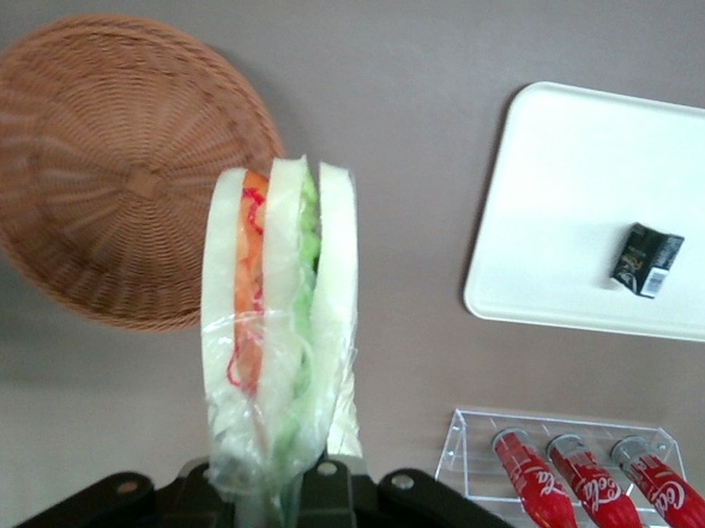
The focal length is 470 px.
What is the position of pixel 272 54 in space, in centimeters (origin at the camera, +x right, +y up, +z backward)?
(-7.8, 20.5, -45.8)

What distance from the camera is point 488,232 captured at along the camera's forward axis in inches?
21.07

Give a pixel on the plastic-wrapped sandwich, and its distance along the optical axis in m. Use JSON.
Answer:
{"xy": [277, 344], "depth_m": 0.126}

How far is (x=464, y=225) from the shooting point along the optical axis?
53.3 cm

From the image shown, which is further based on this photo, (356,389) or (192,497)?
(356,389)

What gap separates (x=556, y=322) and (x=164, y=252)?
0.474 m

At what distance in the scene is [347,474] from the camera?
0.372 ft

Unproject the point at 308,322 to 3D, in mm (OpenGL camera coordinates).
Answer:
(-12, -17, -132)

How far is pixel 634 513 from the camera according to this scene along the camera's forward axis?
514mm

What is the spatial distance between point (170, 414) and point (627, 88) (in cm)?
64.9

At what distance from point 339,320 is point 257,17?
40.7 centimetres

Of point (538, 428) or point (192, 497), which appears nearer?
point (192, 497)

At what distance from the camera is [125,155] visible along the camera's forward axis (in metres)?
0.461

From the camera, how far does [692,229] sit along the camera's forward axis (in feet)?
1.819

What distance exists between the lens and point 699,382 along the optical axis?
63.1 centimetres

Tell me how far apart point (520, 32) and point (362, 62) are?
0.161 meters

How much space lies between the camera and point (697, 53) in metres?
0.492
